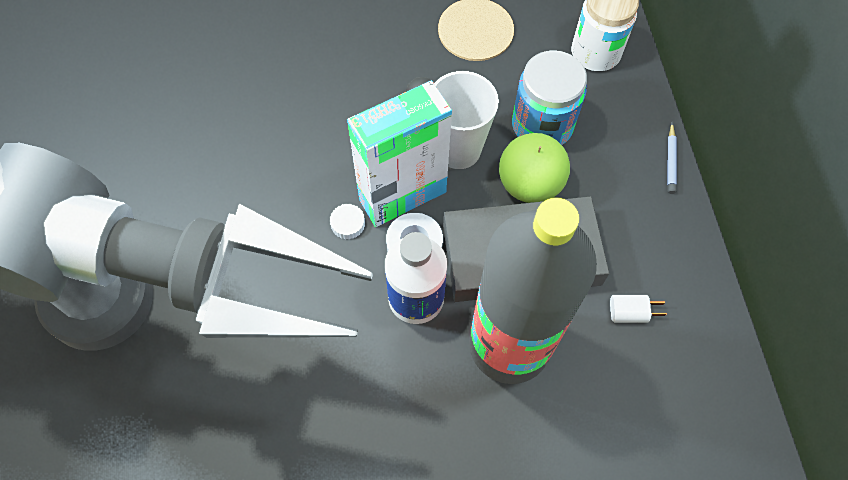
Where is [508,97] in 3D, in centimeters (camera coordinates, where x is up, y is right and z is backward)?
(17.6, 10.4, -96.4)

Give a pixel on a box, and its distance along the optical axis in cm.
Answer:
[401,152], 77.2 cm

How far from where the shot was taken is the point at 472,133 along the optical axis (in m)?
0.83

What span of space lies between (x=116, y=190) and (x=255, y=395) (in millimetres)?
301

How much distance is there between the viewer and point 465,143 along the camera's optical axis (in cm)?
85.5

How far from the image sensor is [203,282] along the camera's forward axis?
58.9cm

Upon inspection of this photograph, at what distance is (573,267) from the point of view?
0.59 m

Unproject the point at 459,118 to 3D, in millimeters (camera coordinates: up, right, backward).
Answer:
(143, 42, -918)

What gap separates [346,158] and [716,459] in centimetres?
52.0

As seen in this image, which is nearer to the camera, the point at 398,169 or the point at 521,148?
the point at 398,169

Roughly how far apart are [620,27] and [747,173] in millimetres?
601

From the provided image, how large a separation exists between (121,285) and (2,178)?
258 millimetres

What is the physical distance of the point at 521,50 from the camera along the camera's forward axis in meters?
0.99

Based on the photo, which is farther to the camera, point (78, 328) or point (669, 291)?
point (669, 291)

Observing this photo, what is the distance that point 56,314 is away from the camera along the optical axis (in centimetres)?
80.9

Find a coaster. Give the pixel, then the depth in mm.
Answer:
[476, 29], 1001 mm

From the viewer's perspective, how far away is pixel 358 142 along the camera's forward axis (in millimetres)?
750

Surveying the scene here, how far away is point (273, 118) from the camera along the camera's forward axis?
949 millimetres

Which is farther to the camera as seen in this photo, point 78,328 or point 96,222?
point 78,328
